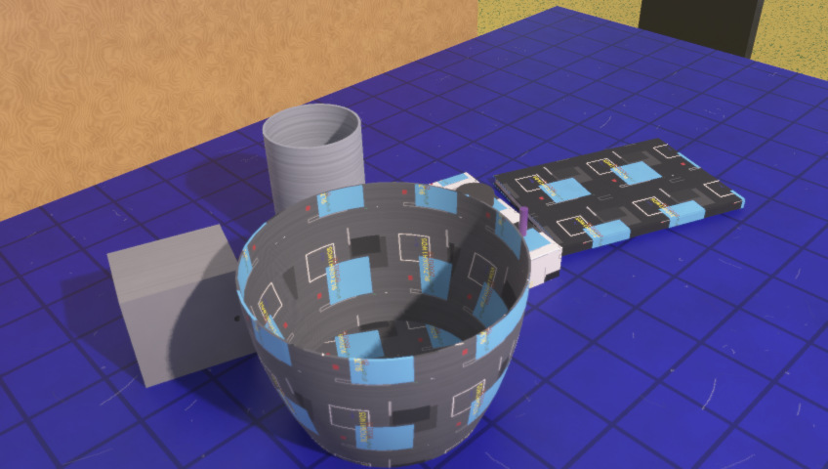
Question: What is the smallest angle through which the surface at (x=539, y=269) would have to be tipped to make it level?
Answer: 90°.

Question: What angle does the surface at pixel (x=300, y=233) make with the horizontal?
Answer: 85°.

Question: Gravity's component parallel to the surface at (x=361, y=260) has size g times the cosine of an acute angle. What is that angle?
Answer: 12°.

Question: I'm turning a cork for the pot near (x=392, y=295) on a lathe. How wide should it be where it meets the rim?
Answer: 172mm.

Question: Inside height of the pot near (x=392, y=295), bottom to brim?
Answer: 107mm.

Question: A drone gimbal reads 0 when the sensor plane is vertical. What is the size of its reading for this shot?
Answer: 35°.

